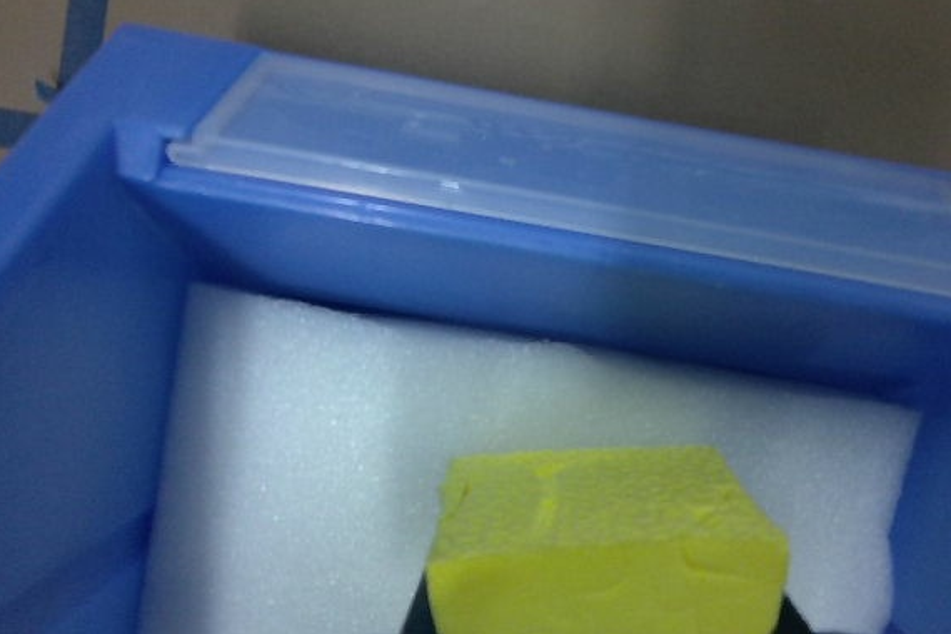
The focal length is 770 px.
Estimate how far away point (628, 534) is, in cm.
12.2
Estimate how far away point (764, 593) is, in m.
0.12
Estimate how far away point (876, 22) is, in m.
0.21
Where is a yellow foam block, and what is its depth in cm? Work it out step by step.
Pixel: (609, 581)
Edges: (427, 581), (783, 581)
Size in the image = 783 - 427 = 356 px
Real size ≈ 5.6 cm
Distance = focal length × real size / size in the image = 770 × 5.6 / 356 = 12.1 cm
